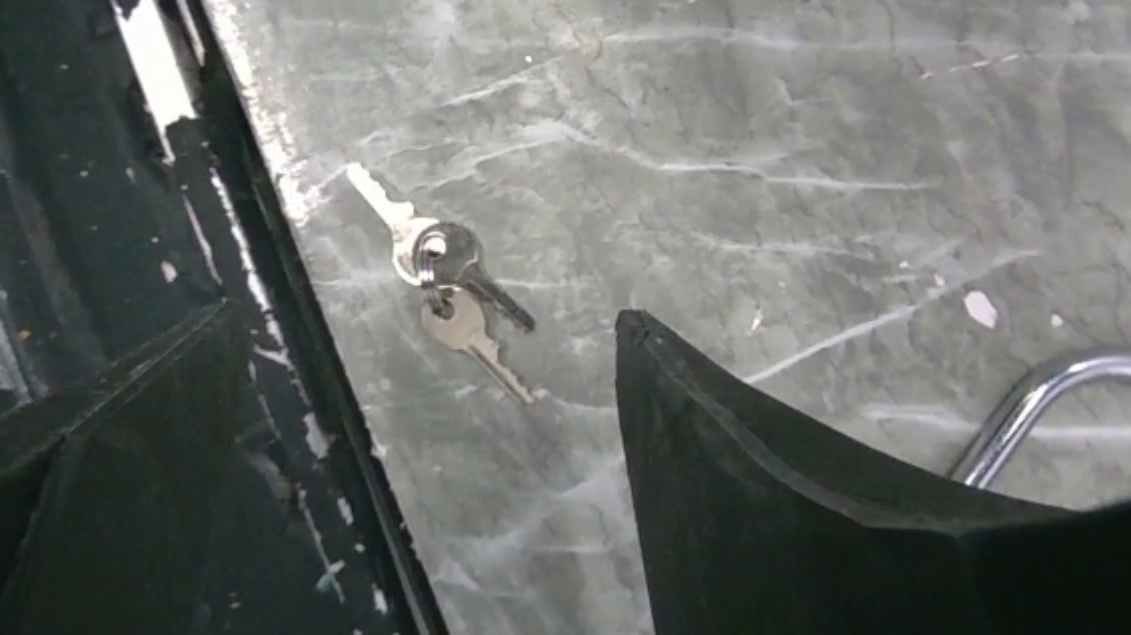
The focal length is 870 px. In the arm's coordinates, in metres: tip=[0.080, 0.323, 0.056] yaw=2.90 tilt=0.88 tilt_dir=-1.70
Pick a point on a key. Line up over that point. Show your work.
Key: pixel (458, 324)
Going straight down, the gripper lands at: (461, 303)
Offset right in the image ≈ -0.001 m
Offset up in the image ≈ -0.005 m
Image right, in the arm's axes = (cos(yaw), sin(yaw)) = (cos(2.90), sin(2.90)) = (-0.971, 0.239)
Image up, in the arm's axes = (-sin(yaw), cos(yaw)) = (-0.239, -0.971)
Move = offset right * image right + offset up * image up = -0.001 * (-0.971, 0.239) + (-0.005) * (-0.239, -0.971) = (0.002, 0.005) m
Goal = tip + move = (0.080, 0.323) + (0.002, 0.005) = (0.082, 0.328) m
Distance to move = sqrt(0.002^2 + 0.005^2) = 0.005 m
Lined up before the move (within 0.02 m)? 0.005 < 0.02, so yes
